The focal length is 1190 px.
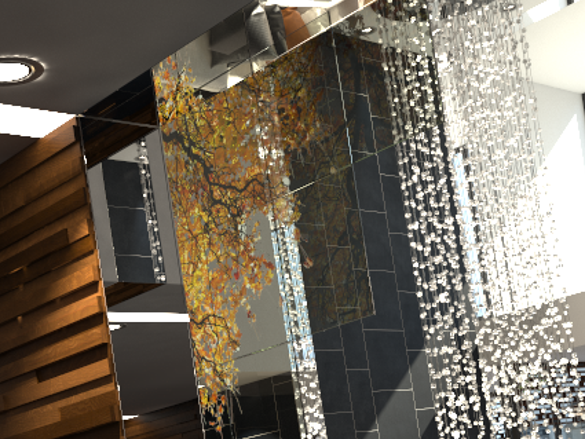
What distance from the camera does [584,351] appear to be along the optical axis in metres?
11.9

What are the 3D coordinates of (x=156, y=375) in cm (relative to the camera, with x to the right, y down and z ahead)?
(-42, 47, 362)

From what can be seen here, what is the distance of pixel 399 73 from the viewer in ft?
14.6

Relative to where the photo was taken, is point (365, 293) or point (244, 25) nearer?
point (244, 25)

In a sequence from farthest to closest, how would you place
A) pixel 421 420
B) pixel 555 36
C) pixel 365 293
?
pixel 555 36 > pixel 421 420 > pixel 365 293

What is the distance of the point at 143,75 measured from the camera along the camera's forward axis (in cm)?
350

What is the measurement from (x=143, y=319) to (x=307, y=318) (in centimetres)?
117

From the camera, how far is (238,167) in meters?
5.05

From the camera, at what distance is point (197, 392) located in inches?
146

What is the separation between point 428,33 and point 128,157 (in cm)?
120

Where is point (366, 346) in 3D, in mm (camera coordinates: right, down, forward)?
(671, 1129, 10740)

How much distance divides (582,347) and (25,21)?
30.6 ft

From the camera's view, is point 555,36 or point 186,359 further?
point 555,36

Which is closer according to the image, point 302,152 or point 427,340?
point 302,152

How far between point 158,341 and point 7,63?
0.90 m

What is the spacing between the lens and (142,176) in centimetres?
381

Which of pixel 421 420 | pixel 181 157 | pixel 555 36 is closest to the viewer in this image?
pixel 181 157

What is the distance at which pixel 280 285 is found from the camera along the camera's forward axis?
15.8 ft

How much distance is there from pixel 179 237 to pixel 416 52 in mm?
1455

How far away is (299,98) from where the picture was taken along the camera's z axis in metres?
4.81

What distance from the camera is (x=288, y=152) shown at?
190 inches

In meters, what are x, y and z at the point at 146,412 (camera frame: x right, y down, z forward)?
(-0.44, 0.57, 3.55)

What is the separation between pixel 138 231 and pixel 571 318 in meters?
8.41
